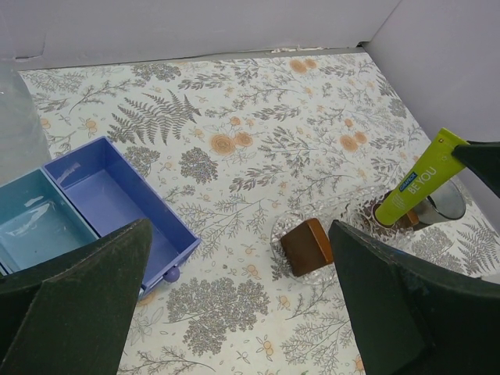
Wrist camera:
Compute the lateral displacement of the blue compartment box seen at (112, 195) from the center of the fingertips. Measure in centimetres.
left by 16.8

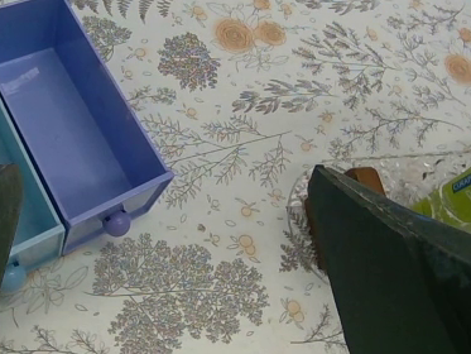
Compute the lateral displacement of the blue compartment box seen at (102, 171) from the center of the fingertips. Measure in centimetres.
left by 5.2

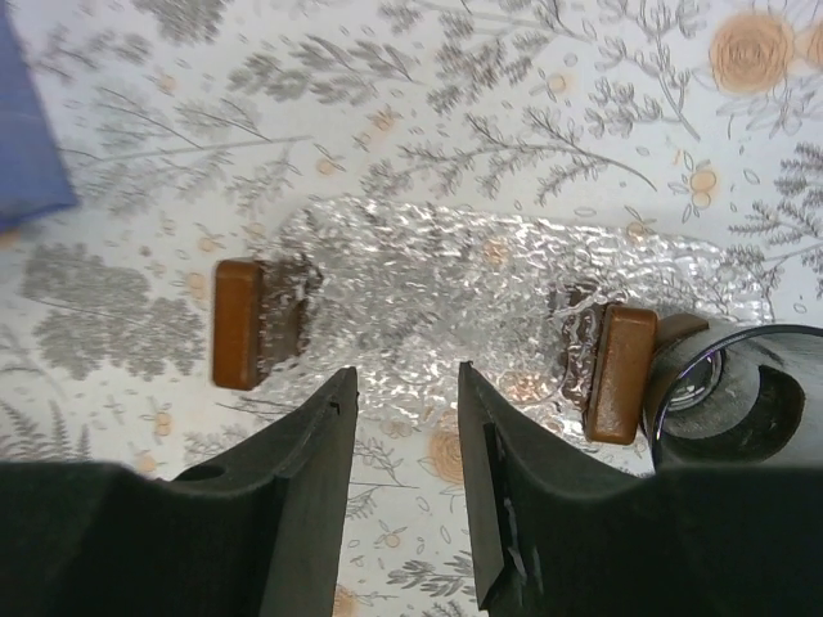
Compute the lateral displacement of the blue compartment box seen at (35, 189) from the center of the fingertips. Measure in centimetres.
left by 21.1

